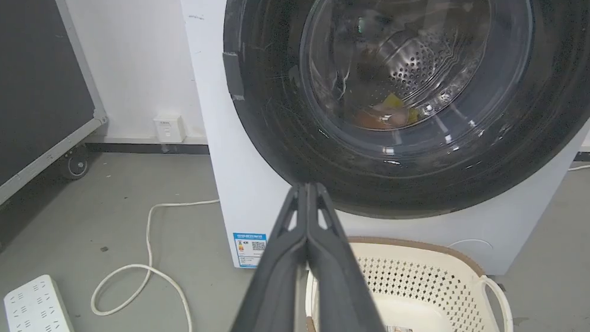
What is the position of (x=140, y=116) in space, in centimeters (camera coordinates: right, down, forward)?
(-58.8, -18.9, 113.9)

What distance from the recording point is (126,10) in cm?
93.4

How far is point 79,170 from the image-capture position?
1084 millimetres

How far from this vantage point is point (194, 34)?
0.405 meters

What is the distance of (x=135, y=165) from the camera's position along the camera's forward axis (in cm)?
114.7

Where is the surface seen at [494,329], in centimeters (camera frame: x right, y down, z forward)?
(30.7, 25.4, 41.7)

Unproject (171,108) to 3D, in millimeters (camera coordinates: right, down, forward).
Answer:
(-458, -210, 1108)

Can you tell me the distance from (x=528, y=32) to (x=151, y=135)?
119.9 centimetres

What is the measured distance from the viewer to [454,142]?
453 millimetres

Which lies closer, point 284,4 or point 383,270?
point 284,4

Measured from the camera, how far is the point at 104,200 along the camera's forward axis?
3.187 feet

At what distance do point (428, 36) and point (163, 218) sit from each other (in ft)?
2.697

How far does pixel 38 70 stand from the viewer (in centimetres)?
85.8

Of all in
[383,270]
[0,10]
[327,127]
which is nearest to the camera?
[327,127]

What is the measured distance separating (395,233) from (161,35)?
0.932 meters

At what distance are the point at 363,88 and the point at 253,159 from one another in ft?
0.712

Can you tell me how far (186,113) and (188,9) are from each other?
0.770m

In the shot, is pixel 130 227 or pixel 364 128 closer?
pixel 364 128

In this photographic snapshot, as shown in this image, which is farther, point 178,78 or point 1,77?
point 178,78

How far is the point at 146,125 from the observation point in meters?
1.157

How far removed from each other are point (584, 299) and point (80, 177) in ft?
5.084

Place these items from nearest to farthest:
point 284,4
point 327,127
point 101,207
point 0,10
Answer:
point 284,4 < point 327,127 < point 0,10 < point 101,207

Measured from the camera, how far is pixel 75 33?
3.233 ft
